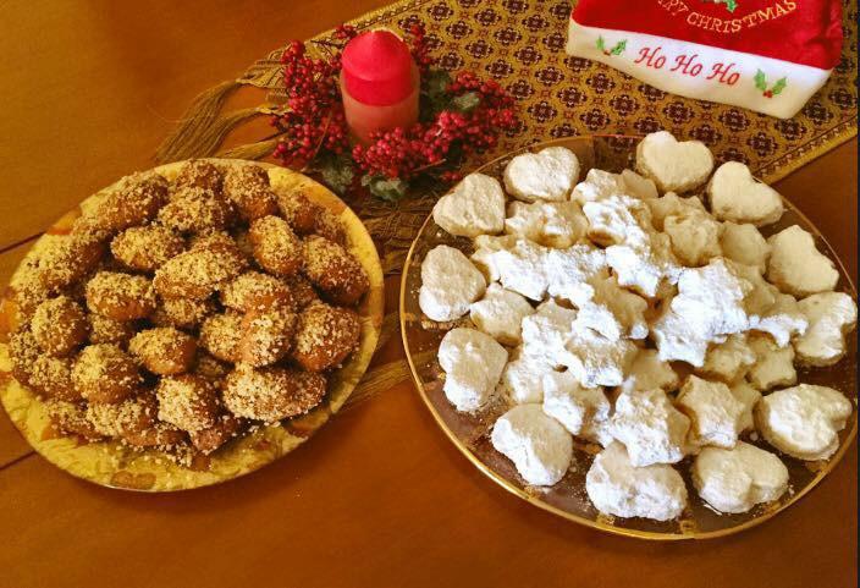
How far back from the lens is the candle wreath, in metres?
about 0.889 m
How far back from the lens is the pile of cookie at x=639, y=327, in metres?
about 0.773 m
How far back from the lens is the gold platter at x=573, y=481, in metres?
about 0.766 m
